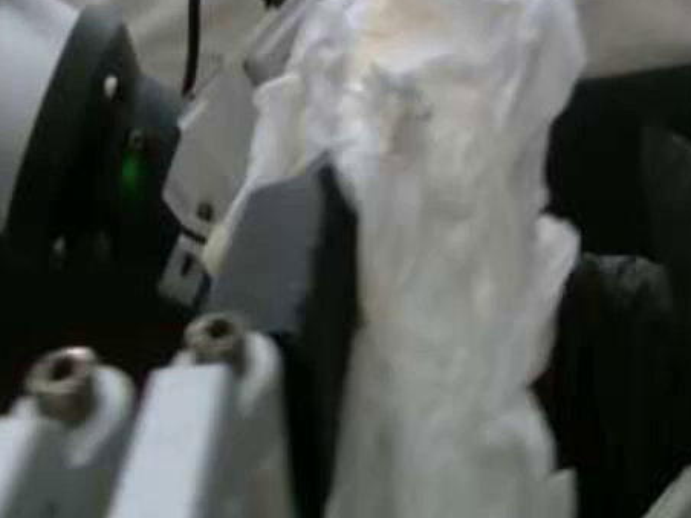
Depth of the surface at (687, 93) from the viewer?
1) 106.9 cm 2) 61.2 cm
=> 2) 61.2 cm
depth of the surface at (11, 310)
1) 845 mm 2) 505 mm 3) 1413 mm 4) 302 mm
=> 1) 845 mm
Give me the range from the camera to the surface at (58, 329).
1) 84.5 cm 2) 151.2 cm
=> 1) 84.5 cm
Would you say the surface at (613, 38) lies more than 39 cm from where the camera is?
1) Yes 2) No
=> 1) Yes
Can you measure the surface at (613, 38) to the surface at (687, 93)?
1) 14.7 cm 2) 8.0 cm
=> 2) 8.0 cm
